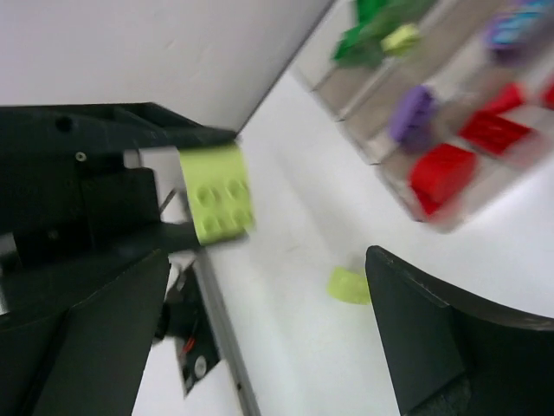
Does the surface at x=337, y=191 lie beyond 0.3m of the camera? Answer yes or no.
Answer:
Yes
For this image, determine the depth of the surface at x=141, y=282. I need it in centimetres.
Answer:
The surface at x=141, y=282 sits about 12.0cm away.
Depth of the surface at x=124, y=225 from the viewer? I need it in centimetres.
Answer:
21.5cm or so.
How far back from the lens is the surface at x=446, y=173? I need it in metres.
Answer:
About 0.306m from the camera.
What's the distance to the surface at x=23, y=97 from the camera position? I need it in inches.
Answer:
Its depth is about 21.4in.
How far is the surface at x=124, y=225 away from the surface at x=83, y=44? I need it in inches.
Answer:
roughly 18.2in
